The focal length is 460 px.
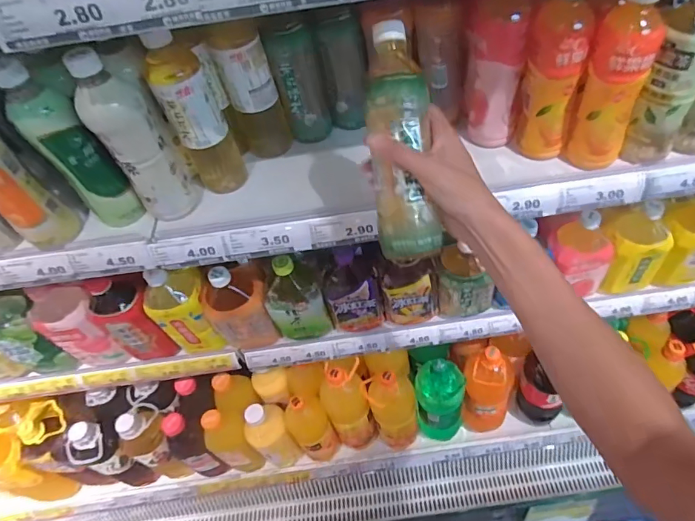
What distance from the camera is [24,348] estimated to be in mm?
811

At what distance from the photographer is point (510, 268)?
406 millimetres

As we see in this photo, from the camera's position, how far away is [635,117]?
0.505 meters

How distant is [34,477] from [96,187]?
2.550 ft

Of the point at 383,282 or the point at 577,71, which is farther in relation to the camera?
the point at 383,282

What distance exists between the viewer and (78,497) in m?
1.143

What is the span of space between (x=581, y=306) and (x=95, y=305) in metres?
0.705

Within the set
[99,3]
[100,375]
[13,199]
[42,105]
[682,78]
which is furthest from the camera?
[100,375]

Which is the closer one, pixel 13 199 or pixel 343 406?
pixel 13 199

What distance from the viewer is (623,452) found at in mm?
363

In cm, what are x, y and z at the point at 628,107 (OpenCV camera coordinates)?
(32.0, -17.4, 48.5)

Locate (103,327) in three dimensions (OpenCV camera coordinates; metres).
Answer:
(-0.392, 0.108, 0.788)

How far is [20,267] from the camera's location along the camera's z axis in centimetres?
63.0

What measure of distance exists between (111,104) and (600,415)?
56.5 cm

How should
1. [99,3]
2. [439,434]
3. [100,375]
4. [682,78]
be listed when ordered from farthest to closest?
[439,434], [100,375], [682,78], [99,3]

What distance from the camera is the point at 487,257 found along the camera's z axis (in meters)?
0.418

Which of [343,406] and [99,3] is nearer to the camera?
[99,3]

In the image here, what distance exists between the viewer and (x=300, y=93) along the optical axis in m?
0.612

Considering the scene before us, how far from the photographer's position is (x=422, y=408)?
96.0cm

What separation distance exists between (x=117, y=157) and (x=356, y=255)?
0.343 metres

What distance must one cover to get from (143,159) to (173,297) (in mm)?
265

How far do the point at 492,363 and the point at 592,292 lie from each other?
224 millimetres

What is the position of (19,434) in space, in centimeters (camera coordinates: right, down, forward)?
(-62.7, 33.5, 95.4)
